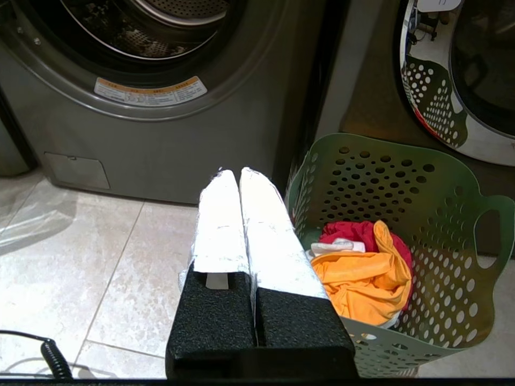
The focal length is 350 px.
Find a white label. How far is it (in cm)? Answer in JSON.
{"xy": [168, 95], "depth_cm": 74.7}
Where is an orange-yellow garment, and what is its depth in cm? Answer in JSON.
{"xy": [364, 277], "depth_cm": 64.8}
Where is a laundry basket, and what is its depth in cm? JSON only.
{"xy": [366, 178], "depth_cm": 73.7}
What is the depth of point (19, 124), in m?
0.881
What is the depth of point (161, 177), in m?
0.908
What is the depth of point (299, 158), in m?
0.839
